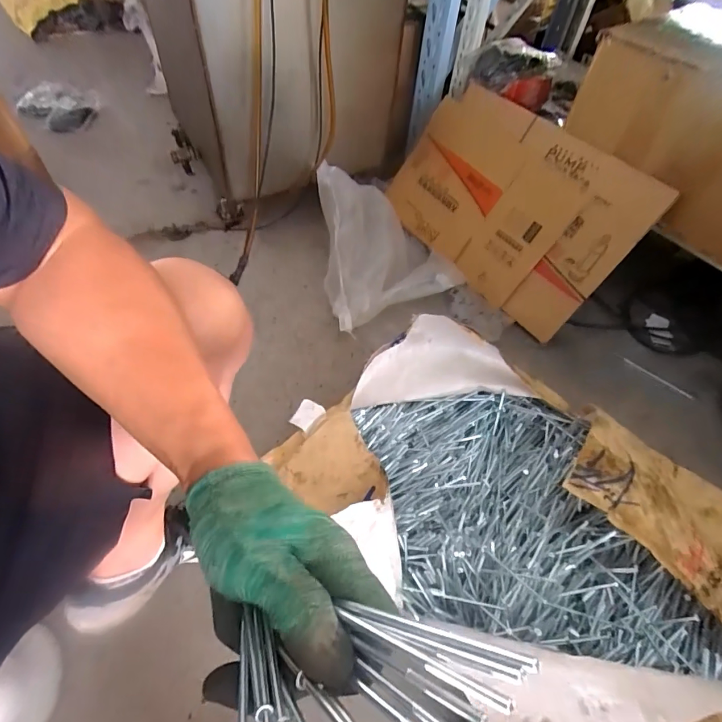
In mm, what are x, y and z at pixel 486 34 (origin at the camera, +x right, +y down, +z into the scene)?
(329, -857, 1127)

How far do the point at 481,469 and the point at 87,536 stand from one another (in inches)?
22.49

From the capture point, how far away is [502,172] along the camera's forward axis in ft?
3.454

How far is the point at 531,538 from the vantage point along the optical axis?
64.5 centimetres

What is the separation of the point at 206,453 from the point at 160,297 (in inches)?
4.75

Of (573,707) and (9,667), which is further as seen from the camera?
(9,667)

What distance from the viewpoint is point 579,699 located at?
0.500m

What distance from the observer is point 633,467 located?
60.2cm

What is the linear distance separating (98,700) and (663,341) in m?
1.300

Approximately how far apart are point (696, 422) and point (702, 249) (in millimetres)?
368

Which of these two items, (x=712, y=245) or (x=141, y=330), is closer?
(x=141, y=330)

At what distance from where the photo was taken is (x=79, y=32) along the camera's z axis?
2.012 meters

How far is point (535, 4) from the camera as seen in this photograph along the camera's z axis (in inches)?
53.76

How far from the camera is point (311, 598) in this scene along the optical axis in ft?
0.643

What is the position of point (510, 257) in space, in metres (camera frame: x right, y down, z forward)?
(0.361, -0.249, 1.035)

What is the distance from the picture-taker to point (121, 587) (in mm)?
565

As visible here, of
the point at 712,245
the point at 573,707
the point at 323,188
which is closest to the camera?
the point at 573,707

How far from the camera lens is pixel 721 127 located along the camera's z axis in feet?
2.379

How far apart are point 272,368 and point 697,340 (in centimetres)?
102.0

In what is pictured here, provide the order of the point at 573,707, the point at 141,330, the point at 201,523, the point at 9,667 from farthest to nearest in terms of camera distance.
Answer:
the point at 9,667 > the point at 573,707 > the point at 141,330 > the point at 201,523

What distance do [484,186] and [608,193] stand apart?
28.4 cm

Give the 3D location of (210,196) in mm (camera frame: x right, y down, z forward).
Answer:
(-437, -474, 1242)

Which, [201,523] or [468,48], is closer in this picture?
[201,523]
